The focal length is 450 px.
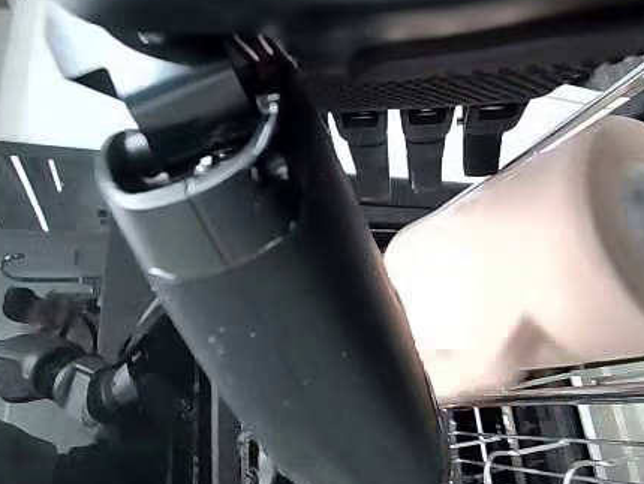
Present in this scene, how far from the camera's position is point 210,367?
2.89 inches

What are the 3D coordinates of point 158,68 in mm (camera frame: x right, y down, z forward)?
(-21, -22, 59)

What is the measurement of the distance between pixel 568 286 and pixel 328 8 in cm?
10.2

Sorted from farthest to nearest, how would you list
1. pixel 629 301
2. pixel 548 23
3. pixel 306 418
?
pixel 629 301 > pixel 306 418 > pixel 548 23

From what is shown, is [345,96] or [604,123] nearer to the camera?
[345,96]

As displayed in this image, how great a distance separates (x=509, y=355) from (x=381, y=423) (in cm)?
8.2

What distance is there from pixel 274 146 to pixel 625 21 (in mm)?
46

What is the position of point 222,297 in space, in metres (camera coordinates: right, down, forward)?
(-0.014, 0.008, 0.065)

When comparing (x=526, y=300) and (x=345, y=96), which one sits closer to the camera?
(x=345, y=96)

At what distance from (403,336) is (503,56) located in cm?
4.8

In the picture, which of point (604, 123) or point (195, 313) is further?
point (604, 123)

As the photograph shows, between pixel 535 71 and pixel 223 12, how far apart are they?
0.151 ft

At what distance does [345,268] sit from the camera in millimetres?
70

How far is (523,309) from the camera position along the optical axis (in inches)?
5.24

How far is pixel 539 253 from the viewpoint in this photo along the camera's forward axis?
0.403ft

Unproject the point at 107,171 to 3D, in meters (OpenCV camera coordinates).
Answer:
(-0.028, -0.009, 0.063)

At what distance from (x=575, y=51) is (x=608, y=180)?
78 millimetres

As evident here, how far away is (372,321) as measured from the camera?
2.92 inches

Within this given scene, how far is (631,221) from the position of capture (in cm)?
11.9

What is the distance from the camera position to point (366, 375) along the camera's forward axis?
0.249 feet

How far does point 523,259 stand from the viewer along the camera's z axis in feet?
0.421

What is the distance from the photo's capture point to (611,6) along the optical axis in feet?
0.157

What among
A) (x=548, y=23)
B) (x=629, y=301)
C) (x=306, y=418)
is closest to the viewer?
(x=548, y=23)
